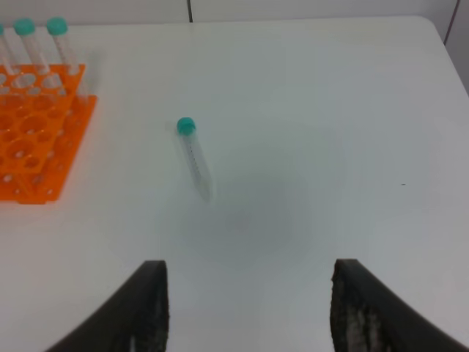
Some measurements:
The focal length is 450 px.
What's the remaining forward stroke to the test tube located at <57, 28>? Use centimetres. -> Roughly 20.1 centimetres.
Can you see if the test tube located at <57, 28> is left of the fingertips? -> Yes.
